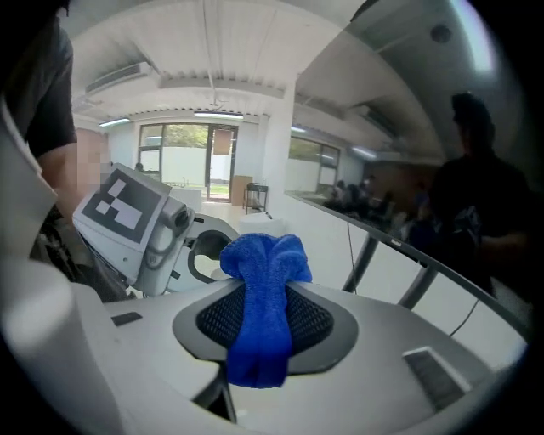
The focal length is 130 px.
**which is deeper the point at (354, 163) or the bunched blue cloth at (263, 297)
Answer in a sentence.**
The farther one is the point at (354, 163).

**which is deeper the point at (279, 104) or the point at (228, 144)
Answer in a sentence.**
The farther one is the point at (228, 144).

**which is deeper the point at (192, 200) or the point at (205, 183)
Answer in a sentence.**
The farther one is the point at (205, 183).

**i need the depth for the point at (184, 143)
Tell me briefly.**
About 3.07 m from the camera.

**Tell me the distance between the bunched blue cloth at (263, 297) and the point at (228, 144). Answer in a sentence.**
I get 4.17 m.

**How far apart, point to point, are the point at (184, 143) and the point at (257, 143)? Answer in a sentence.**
I'd say 2.18 m.

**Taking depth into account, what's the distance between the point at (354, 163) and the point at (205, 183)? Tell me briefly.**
About 4.11 m.

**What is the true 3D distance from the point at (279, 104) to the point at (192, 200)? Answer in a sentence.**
It's about 3.12 m.

